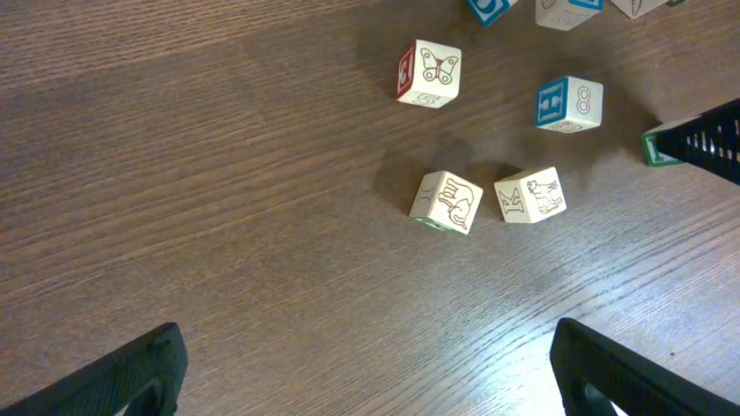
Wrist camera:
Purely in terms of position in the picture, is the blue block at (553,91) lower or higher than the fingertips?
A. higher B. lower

A.

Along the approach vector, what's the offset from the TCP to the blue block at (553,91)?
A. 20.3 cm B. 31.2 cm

A.

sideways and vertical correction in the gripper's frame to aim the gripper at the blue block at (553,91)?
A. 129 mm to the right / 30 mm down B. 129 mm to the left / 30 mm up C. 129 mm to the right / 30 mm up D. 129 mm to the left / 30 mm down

C.

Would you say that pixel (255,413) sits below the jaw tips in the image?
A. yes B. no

A.

